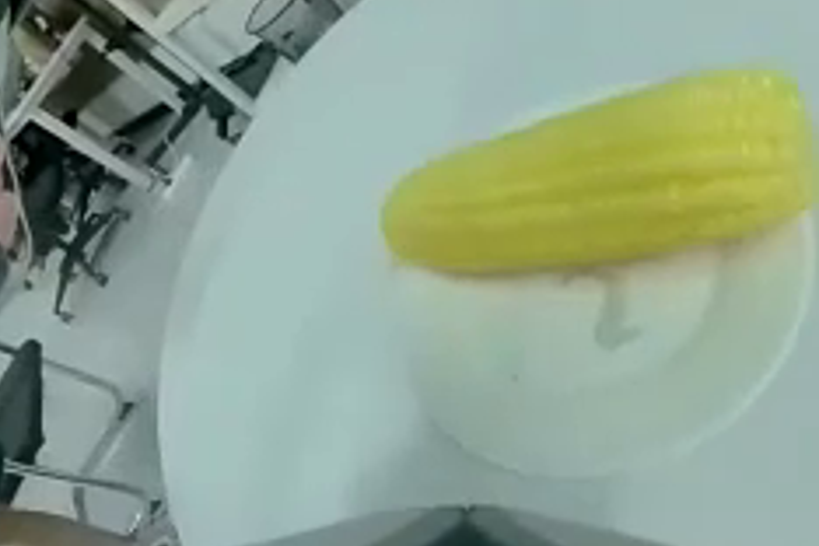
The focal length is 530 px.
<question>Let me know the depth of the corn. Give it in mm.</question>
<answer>Approx. 155 millimetres</answer>
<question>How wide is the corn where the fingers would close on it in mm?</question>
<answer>Approx. 53 millimetres</answer>
